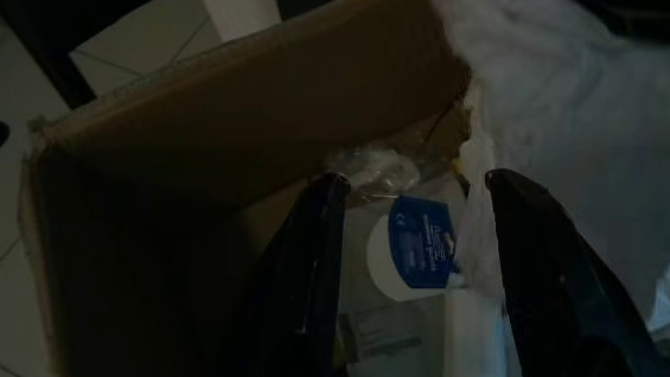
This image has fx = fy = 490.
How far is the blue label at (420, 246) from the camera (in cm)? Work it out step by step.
Physical span ≈ 6.6 cm
Edges: (420, 199), (420, 287)
Span in the image = 287 − 199 = 88 px
Distance = focal length × physical span ÷ span in the image = 490 × 6.6 ÷ 88 = 36.8 cm
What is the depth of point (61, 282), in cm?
22.2
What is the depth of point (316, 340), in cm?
7.1
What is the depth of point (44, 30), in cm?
32.1
